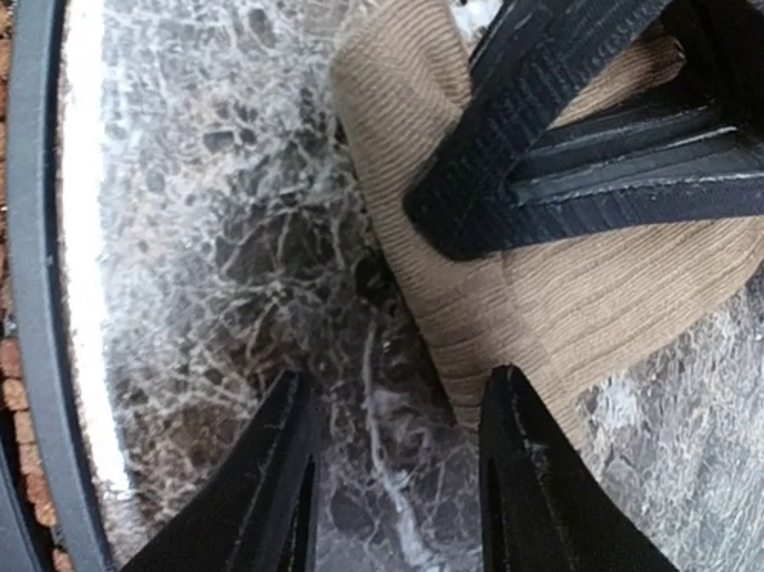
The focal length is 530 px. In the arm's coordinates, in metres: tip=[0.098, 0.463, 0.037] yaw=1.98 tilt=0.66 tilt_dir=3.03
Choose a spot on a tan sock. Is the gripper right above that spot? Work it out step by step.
Tan sock: pixel (573, 309)
Where the gripper would land: (360, 353)
Offset right in the image ≈ 0.043 m
Offset up in the image ≈ 0.008 m
Image right, in the arm's axes = (cos(yaw), sin(yaw)) = (cos(1.98), sin(1.98)) = (-0.398, 0.917)
Image up, in the arm's axes = (-sin(yaw), cos(yaw)) = (-0.917, -0.398)
Move = offset right · image right + offset up · image up = 0.043 · (-0.398, 0.917) + 0.008 · (-0.917, -0.398) = (-0.024, 0.036) m
Target = tip + move = (0.098, 0.463) + (-0.024, 0.036) = (0.074, 0.499) m
Length of the move = √((-0.024)² + 0.036²) = 0.043 m
Lined up (within 0.02 m)? 0.043 ≥ 0.02, so no
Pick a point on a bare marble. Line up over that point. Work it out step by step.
Bare marble: pixel (224, 266)
Where the gripper would land: (360, 353)
Offset right in the image ≈ -0.026 m
Offset up in the image ≈ 0.019 m
Image right, in the arm's axes = (cos(yaw), sin(yaw)) = (cos(1.98), sin(1.98)) = (-0.398, 0.917)
Image up, in the arm's axes = (-sin(yaw), cos(yaw)) = (-0.917, -0.398)
Move = offset right · image right + offset up · image up = -0.026 · (-0.398, 0.917) + 0.019 · (-0.917, -0.398) = (-0.007, -0.031) m
Target = tip + move = (0.098, 0.463) + (-0.007, -0.031) = (0.091, 0.432) m
Length of the move = √((-0.007)² + (-0.031)²) = 0.032 m
Lined up before moving (within 0.02 m)? 0.032 ≥ 0.02, so no
